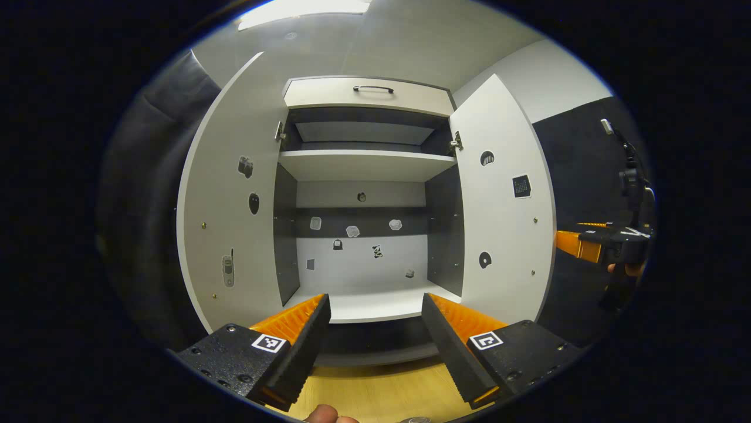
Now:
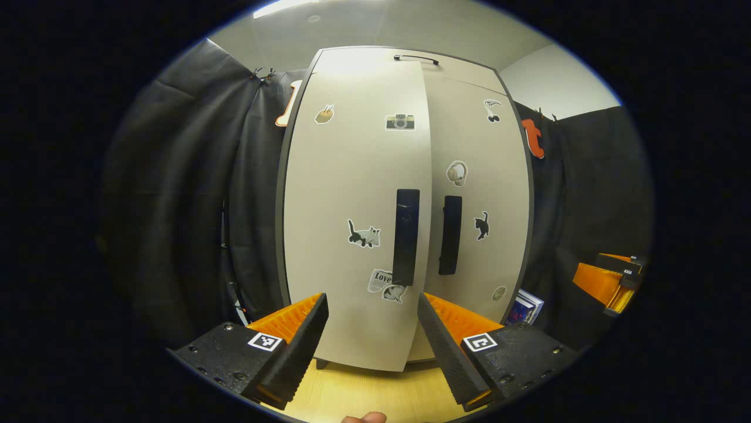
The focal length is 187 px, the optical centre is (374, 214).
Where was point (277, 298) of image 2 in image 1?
hidden
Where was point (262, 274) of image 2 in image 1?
hidden
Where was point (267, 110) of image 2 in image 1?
hidden
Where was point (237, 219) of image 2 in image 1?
hidden
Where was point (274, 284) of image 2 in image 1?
hidden
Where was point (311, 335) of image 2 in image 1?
on the gripper
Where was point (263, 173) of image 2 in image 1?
hidden
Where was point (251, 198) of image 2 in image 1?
hidden
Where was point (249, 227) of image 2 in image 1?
hidden
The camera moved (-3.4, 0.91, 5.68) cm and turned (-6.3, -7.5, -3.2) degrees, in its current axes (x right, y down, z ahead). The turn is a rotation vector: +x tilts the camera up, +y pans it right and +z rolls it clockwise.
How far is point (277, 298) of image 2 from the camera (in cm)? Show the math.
Same point in image 1: hidden, so can't triangulate
Depth by eye ≈ 67.2 cm
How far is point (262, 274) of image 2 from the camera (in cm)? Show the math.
Same point in image 1: hidden, so can't triangulate
Depth by eye ≈ 64.9 cm
